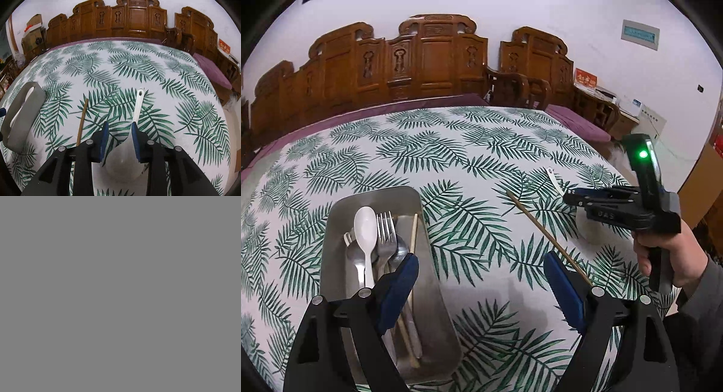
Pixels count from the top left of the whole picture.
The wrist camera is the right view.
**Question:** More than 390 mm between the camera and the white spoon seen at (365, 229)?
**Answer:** no

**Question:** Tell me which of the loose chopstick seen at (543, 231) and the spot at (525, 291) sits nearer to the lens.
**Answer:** spot at (525, 291)

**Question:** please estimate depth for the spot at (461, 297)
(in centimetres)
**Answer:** 18.5

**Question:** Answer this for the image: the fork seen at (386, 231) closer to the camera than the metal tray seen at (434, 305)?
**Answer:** no

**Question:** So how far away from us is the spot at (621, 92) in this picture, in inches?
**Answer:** 47.3

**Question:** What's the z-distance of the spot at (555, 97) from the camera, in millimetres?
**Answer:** 1296

